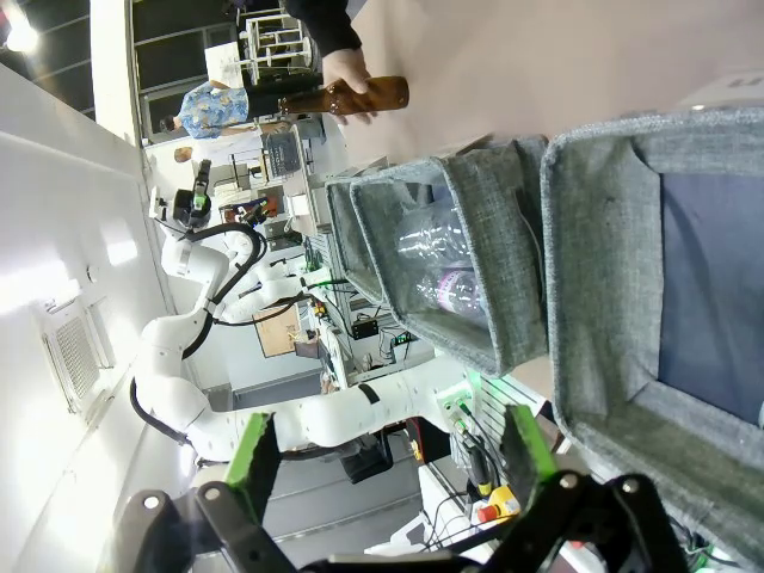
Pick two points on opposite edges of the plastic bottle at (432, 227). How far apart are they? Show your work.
True span ≈ 8.2 cm
Opposite edges: (432, 203), (434, 265)
Span in pixels = sqrt((434 - 432)^2 + (265 - 203)^2) = 62 px
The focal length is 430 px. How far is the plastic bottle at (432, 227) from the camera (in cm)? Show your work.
Distance = focal length * true span / span in pixels = 430 * 8.2 / 62 = 56.9 cm
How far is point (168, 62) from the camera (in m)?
4.688
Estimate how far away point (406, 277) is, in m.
0.647
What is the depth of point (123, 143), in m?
4.648
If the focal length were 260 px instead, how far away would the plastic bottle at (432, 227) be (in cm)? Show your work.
Distance = focal length * true span / span in pixels = 260 * 8.2 / 62 = 34.4 cm
